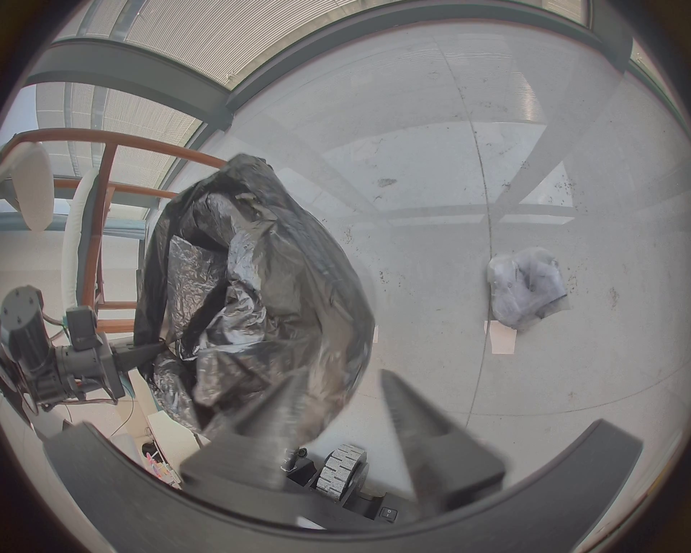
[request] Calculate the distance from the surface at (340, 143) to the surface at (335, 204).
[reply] 14.1 cm.
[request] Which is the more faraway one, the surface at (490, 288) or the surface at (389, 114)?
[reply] The surface at (389, 114).
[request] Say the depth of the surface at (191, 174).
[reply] 77.7 cm.
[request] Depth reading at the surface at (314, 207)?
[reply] 37.6 cm.
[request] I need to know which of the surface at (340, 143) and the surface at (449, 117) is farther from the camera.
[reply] The surface at (340, 143).
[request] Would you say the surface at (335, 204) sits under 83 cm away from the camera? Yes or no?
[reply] Yes.
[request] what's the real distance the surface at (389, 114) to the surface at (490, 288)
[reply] 37.0 cm.
